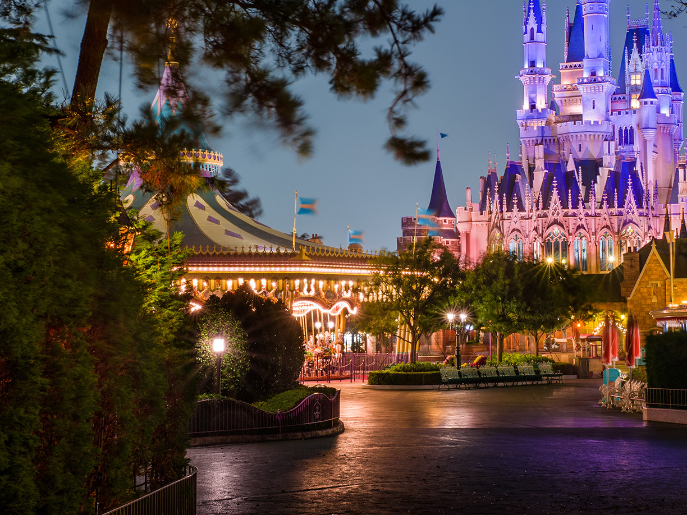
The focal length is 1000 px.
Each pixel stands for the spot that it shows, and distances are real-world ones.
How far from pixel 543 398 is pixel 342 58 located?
914 inches

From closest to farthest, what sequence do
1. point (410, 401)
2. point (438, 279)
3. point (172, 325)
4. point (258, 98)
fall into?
1. point (258, 98)
2. point (172, 325)
3. point (410, 401)
4. point (438, 279)

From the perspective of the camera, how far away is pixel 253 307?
21373mm

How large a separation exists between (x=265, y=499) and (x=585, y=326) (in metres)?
62.7

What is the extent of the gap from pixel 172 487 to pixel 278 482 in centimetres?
455

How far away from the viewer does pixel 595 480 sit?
12.4 meters

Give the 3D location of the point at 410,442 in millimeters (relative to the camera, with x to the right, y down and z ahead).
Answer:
(1150, 3178, 17277)

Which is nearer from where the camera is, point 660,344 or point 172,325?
point 172,325

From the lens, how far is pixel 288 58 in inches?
345

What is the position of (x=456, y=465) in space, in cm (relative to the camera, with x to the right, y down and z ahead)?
(159, 291, 1402)

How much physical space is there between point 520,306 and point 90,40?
42.1 m

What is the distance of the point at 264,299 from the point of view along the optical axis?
2183cm

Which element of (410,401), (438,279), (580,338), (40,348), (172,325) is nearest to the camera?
(40,348)

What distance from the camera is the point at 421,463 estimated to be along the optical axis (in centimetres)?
1426

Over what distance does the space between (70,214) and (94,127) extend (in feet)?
9.79

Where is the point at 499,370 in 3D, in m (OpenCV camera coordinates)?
(6.12, 4.44, 39.13)

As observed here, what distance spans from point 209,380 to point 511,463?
8.44 m

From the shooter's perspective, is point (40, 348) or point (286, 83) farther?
point (286, 83)

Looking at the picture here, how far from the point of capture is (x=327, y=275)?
4225cm

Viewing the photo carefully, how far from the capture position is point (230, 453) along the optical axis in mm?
16631

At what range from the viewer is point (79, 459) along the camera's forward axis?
5998 millimetres

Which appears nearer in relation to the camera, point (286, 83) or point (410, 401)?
point (286, 83)

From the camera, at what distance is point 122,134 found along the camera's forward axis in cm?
899
